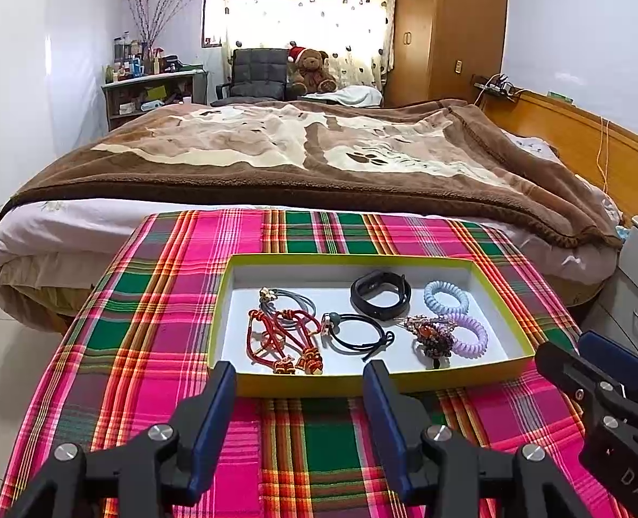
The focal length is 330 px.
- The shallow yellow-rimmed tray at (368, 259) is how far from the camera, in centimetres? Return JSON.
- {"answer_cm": 35.2}
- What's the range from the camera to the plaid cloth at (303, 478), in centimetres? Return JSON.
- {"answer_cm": 18.1}
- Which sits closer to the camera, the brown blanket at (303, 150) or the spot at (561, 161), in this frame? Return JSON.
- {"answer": "brown blanket at (303, 150)"}
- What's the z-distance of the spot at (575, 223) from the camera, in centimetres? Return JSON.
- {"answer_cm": 69.8}
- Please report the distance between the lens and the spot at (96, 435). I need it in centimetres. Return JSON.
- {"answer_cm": 17.6}
